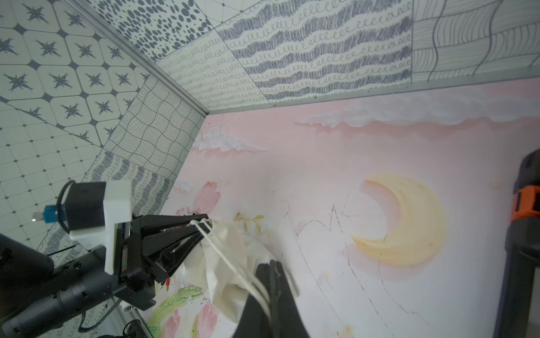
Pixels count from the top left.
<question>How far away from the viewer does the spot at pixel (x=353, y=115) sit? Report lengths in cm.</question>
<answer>Around 46.4 centimeters</answer>
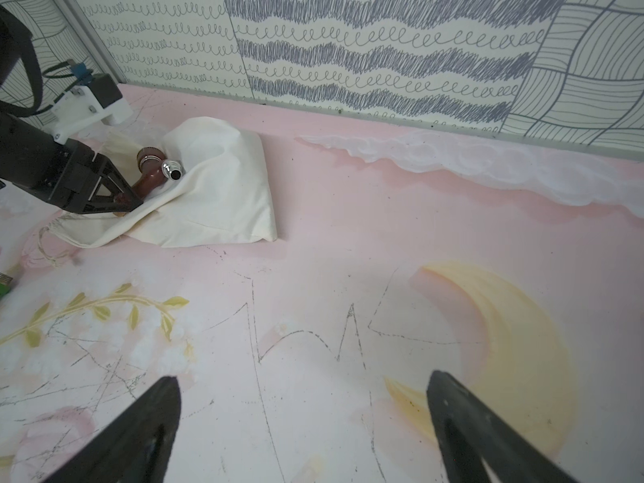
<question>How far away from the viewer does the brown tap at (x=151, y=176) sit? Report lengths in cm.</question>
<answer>Around 35.0 centimeters</answer>
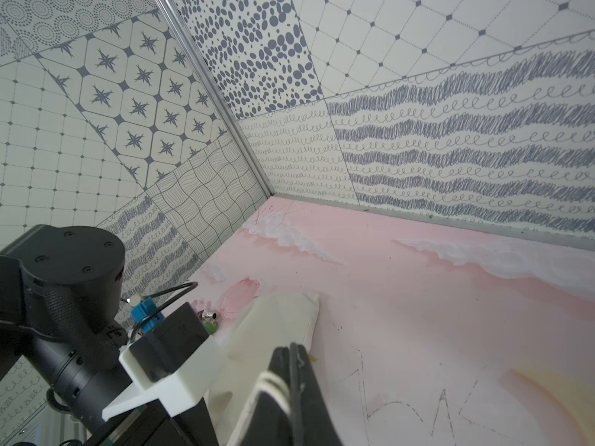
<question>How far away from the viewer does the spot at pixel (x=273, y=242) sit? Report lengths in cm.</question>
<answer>Around 70.2 centimeters</answer>
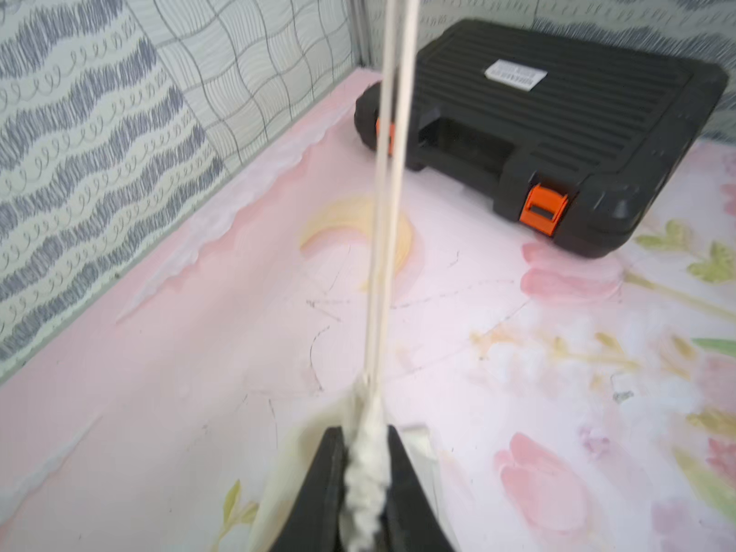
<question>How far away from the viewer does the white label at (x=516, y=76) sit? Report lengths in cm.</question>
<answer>Around 40.8 centimeters</answer>
